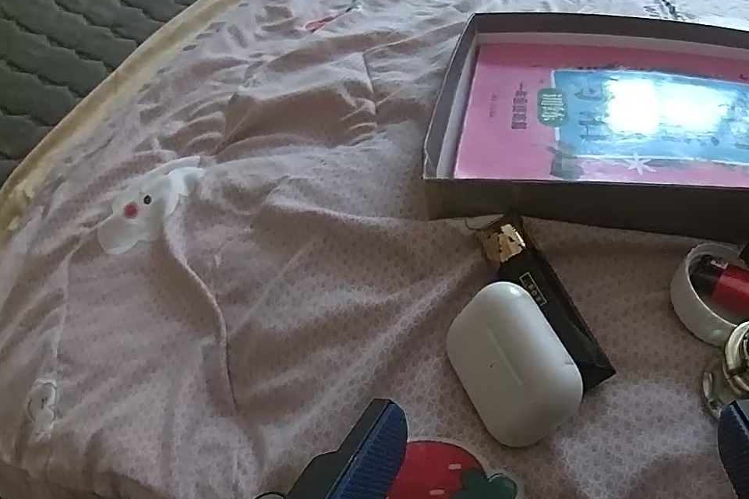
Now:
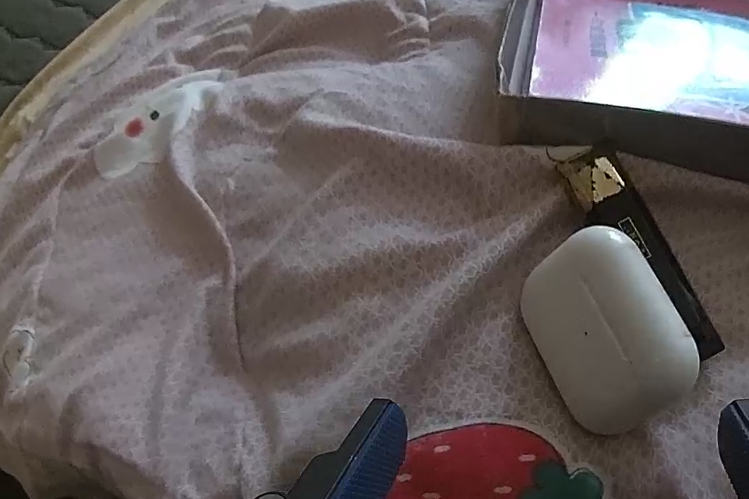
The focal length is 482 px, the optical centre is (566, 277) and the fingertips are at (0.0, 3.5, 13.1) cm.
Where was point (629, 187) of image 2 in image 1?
[529, 247]
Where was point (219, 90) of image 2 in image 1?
[200, 176]
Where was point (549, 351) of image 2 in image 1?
[468, 383]
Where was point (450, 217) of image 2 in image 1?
[392, 281]
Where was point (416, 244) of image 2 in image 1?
[364, 304]
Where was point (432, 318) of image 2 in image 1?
[377, 361]
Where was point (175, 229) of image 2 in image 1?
[174, 298]
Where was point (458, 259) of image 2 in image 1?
[397, 315]
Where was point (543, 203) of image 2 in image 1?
[463, 265]
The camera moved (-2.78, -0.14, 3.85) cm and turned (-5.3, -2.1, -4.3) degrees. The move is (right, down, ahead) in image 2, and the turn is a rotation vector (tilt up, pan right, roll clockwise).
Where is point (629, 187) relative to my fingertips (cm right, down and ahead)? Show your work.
Match in image 1: (529, 247)
Lens distortion: small
With the camera's turn undone = (529, 247) rotated by (5.3, 2.1, 4.3) degrees = (550, 200)
Parallax in x = 550 - 629 = -79 px
Pixels from centre = 550 - 566 = -16 px
Depth = (focal length * move right - pixels from centre * move ahead) / parallax = (482 * (-2.78) - (-16) * 3.85) / (-79) = (-1339.96 - (-61.6)) / (-79) = -1278.36 / (-79) = 16.2 cm
Right of the camera = (x - centre x) * depth / focal length = (629 - 566) * 16.2 / 482 = 2.1 cm
Down from the camera = (y - centre y) * depth / focal length = (187 - 277) * 16.2 / 482 = -3.0 cm
From the fingertips = (right, down, depth) - fingertips = (2.1, -3.0, 16.2) - (0.0, 3.5, 13.1) = (2.1, -6.5, 3.1) cm
If I closed now, would that point be between the fingertips? no
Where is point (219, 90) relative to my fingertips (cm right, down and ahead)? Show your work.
Match in image 1: (200, 176)
Lens distortion: too large to triangulate
Depth by eye ≈ 18.9 cm
Right of the camera ≈ -18.1 cm
Down from the camera ≈ -9.8 cm
From the fingertips = (right, down, depth) - fingertips = (-18.1, -9.8, 18.9) - (0.0, 3.5, 13.1) = (-18.1, -13.3, 5.8) cm
If I closed now, would that point be between the fingertips? no
